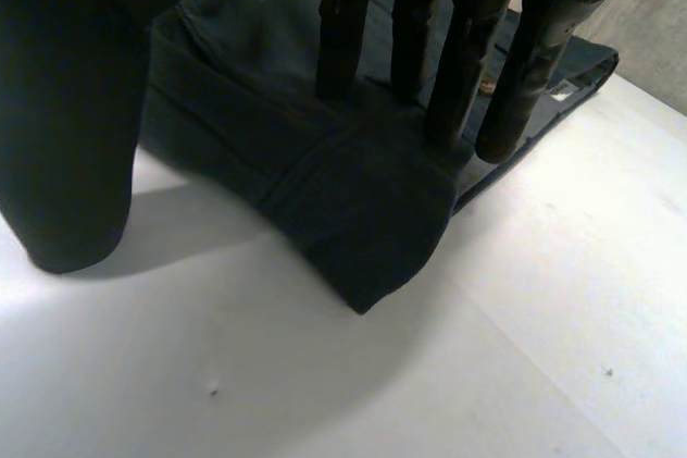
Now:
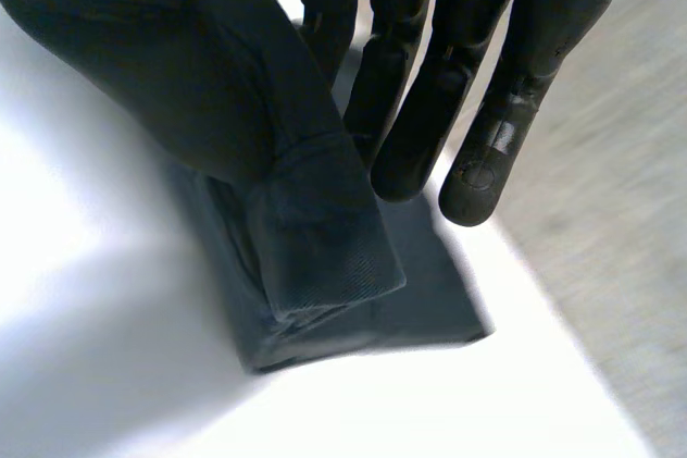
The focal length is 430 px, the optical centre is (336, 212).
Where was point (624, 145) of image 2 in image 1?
out of view
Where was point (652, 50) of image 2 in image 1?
out of view
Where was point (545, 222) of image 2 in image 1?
out of view
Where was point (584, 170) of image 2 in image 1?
out of view
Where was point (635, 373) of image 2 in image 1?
out of view
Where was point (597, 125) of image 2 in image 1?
out of view
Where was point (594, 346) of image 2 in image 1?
out of view
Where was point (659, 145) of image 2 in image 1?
out of view
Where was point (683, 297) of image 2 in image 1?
out of view
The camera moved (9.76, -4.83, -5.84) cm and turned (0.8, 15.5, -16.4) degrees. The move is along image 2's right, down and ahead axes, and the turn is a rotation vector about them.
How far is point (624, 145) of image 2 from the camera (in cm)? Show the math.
Same point in image 1: out of view, so can't triangulate
Estimated depth ≈ 52.9 cm
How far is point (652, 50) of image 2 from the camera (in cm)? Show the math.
Same point in image 1: out of view, so can't triangulate
Estimated depth ≈ 50.7 cm
